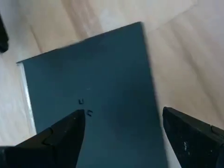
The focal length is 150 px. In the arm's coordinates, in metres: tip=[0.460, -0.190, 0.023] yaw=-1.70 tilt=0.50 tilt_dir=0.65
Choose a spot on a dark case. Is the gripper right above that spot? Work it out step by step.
Dark case: at (98, 117)
Going straight down, the gripper lands at: (127, 109)
Error right in the picture ≈ -0.026 m
Error up in the picture ≈ -0.008 m
Picture right, in the arm's axes = (cos(yaw), sin(yaw)) = (cos(-1.70), sin(-1.70)) = (-0.129, -0.992)
Picture up, in the arm's axes = (-sin(yaw), cos(yaw)) = (0.992, -0.129)
Move = error right · picture right + error up · picture up = -0.026 · (-0.129, -0.992) + (-0.008) · (0.992, -0.129) = (-0.005, 0.027) m
Target = tip + move = (0.460, -0.190) + (-0.005, 0.027) = (0.455, -0.163) m
Distance to move = √((-0.005)² + 0.027²) = 0.027 m
Lined up (within 0.02 m)? 0.027 ≥ 0.02, so no
